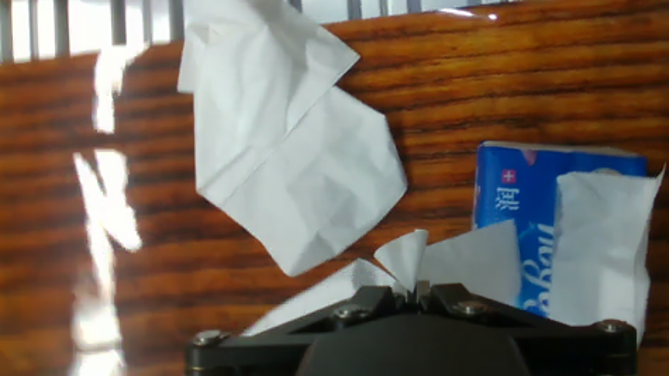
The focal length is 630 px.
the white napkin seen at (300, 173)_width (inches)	7
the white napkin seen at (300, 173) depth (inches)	16
